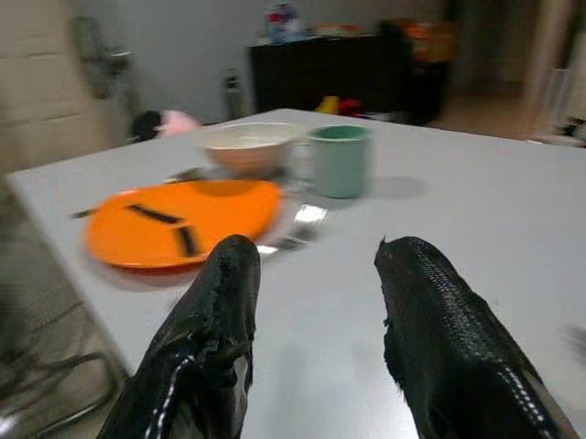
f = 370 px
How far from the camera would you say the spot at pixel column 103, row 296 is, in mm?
About 338 millimeters
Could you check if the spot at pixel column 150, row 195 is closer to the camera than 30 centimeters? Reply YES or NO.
NO
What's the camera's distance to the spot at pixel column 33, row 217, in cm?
About 51.5 centimeters
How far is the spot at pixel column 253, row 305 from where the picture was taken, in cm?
About 8.5 centimeters
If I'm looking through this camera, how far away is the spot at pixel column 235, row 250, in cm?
About 8.9 centimeters
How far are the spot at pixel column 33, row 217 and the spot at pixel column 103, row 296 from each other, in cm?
About 26.8 centimeters
